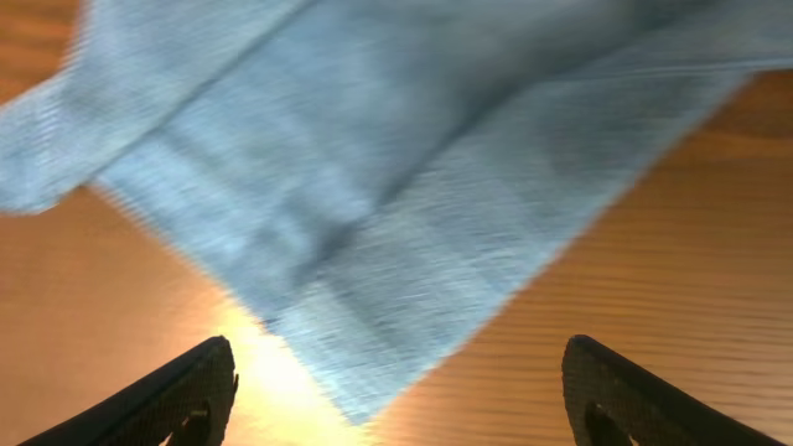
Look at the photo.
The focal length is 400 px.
Depth-wise, along the approach, the blue cloth at 369,149 lies in front of the fingers by 81 millimetres.
The side offset from the fingertips to the blue cloth at 369,149 works out to 9 millimetres to the left.
In the gripper's frame, the blue cloth at 369,149 sits relative to its pointing line, up or down, at 32 millimetres up.
